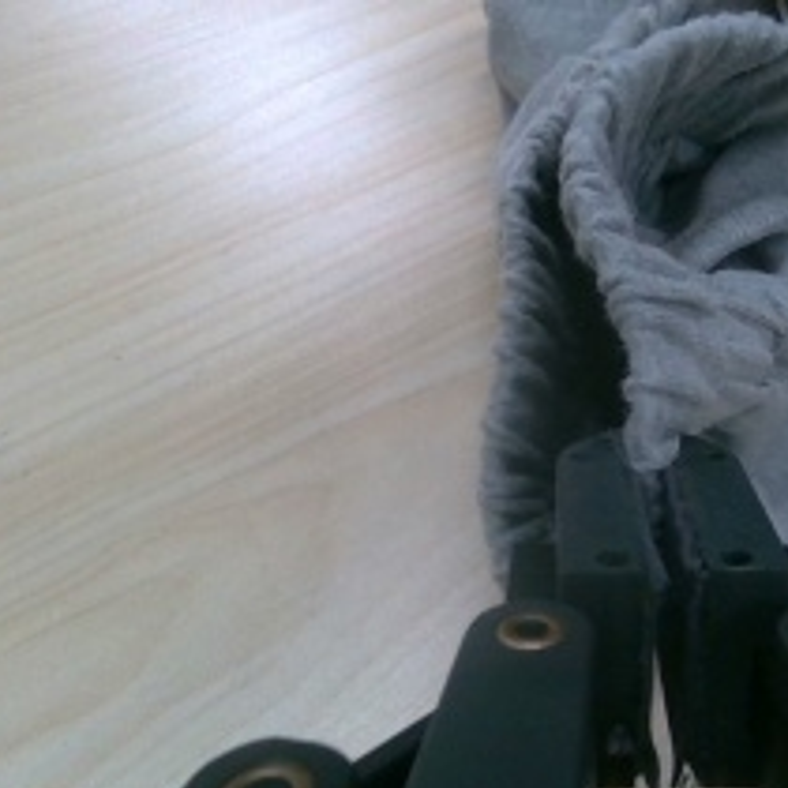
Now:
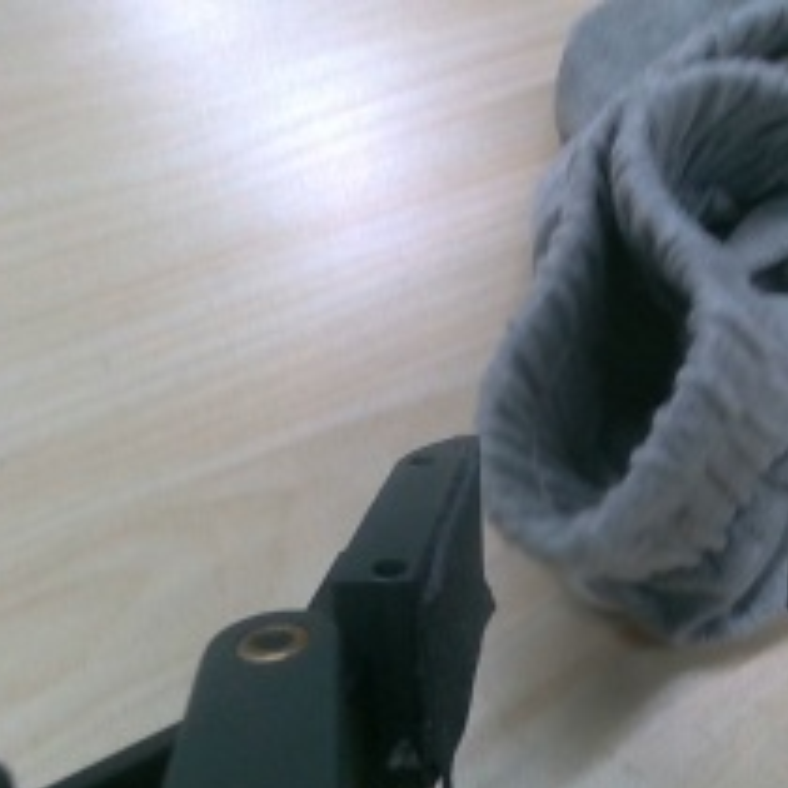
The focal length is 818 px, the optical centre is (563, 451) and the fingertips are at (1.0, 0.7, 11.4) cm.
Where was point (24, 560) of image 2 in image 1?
[64, 572]
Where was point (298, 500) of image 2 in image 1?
[336, 492]
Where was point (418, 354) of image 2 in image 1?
[439, 330]
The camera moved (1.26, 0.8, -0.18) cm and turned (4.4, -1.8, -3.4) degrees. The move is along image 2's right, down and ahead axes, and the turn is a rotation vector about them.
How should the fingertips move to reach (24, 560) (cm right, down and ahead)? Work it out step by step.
In image 1: (64, 572)
Lens distortion: small
With the camera's turn undone = (64, 572) rotated by (-4.4, 1.8, 3.4) degrees = (84, 605)
Disparity in x = 84 - 24 = 60 px
Pixels from centre = 84 - 563 = -479 px
Depth = (focal length × move right - pixels from centre × move ahead) / disparity = (818 × 1.26 - (-479) × (-0.18)) / 60 = (1030.68 - 86.22) / 60 = 944.46 / 60 = 15.7 cm
Right of the camera ≈ -10.5 cm
Down from the camera ≈ 2.1 cm
Offset = (right, down, depth) - fingertips = (-10.5, 2.1, 15.7) - (1.0, 0.7, 11.4) = (-11.5, 1.4, 4.3) cm
Between the fingers? no
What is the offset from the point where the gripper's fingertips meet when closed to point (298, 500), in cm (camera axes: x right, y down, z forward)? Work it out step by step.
In image 1: (336, 492)
Lens distortion: small
With the camera's turn undone = (336, 492) rotated by (-4.4, 1.8, 3.4) degrees = (358, 542)
Disparity in x = 358 - 298 = 60 px
Pixels from centre = 358 - 563 = -205 px
Depth = (focal length × move right - pixels from centre × move ahead) / disparity = (818 × 1.26 - (-205) × (-0.18)) / 60 = (1030.68 - 36.9) / 60 = 993.78 / 60 = 16.6 cm
Right of the camera = (x - centre x) × depth / focal length = (298 - 563) × 16.6 / 818 = -5.4 cm
Down from the camera = (y - centre y) × depth / focal length = (500 - 451) × 16.6 / 818 = 1.0 cm
Offset = (right, down, depth) - fingertips = (-5.4, 1.0, 16.6) - (1.0, 0.7, 11.4) = (-6.4, 0.3, 5.2) cm
Between the fingers? no
